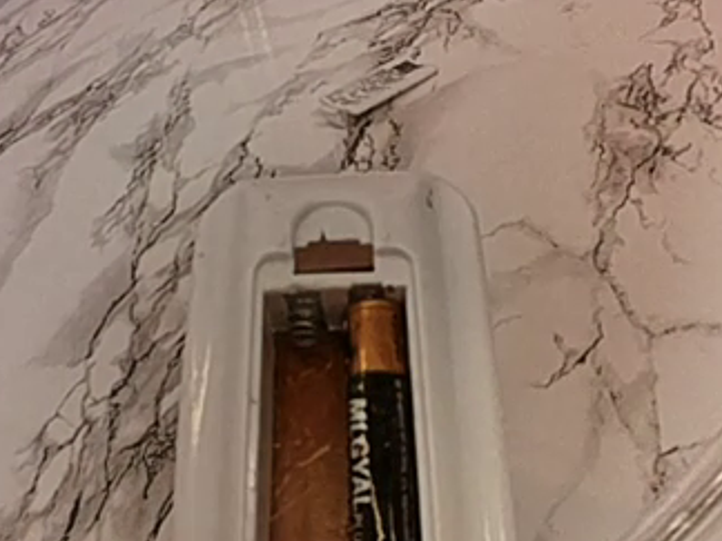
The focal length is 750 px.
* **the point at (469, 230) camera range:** 12 cm
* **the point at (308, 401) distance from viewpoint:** 11 cm
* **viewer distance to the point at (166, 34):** 42 cm
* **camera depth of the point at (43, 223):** 30 cm
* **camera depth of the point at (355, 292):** 11 cm
